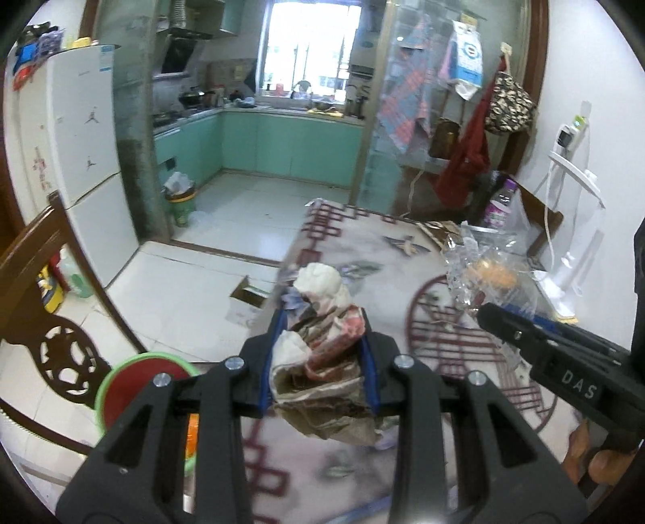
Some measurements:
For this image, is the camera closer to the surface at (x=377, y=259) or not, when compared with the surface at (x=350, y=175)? Yes.
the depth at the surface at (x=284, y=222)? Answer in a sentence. The surface at (x=284, y=222) lies at roughly 6.5 feet from the camera.
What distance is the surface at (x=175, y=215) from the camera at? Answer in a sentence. The surface at (x=175, y=215) is at a depth of 5.5 feet.
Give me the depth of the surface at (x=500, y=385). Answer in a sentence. The camera is separated from the surface at (x=500, y=385) by 1.0 feet.
